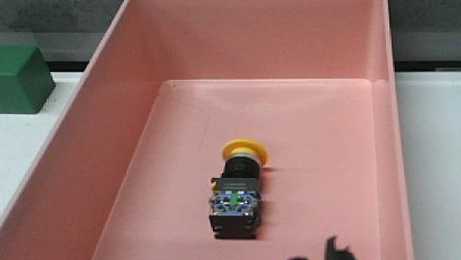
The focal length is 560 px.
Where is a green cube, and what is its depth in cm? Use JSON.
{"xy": [13, 79], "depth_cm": 53.0}
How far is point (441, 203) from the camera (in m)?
0.459
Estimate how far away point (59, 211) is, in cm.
38.5
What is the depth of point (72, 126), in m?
0.404
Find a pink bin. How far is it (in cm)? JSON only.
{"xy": [104, 252], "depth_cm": 43.2}
